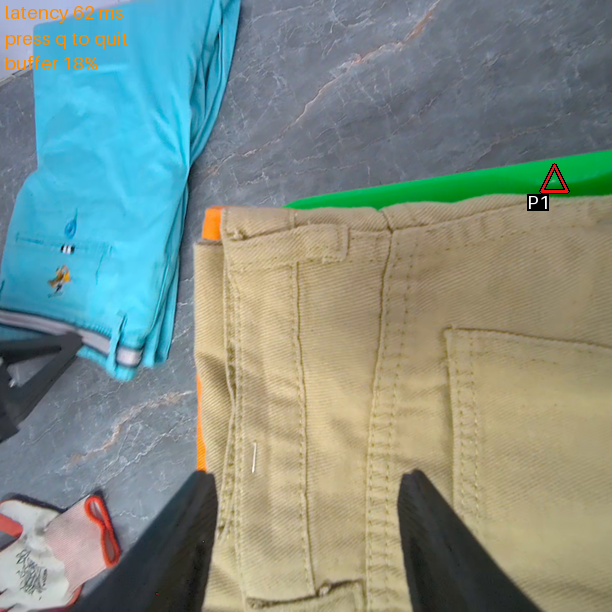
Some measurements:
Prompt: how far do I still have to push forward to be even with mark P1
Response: 0.102 m

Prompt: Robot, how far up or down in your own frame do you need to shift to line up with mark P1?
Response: 0.065 m up

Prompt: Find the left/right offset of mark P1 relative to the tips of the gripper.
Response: 0.115 m right

